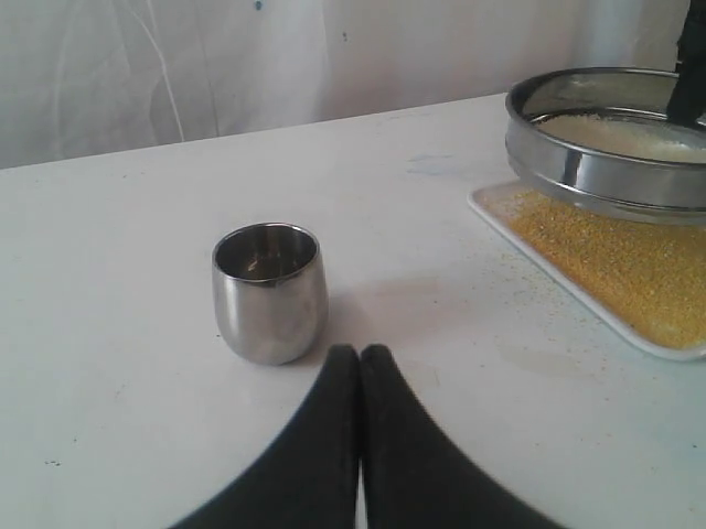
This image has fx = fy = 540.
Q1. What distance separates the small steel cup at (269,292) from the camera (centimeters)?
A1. 31.3 centimeters.

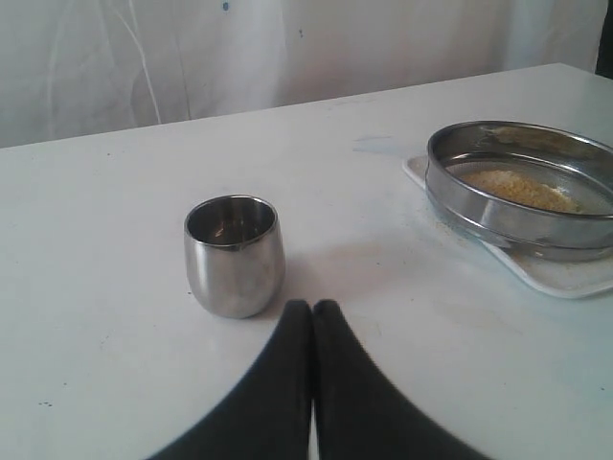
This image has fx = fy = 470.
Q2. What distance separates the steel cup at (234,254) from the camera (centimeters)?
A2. 31.3 centimeters.

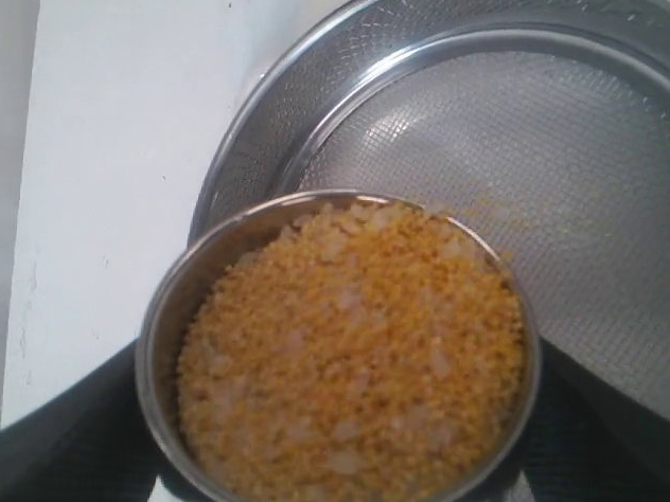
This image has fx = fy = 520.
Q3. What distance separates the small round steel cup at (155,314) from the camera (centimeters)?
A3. 9.9 centimeters.

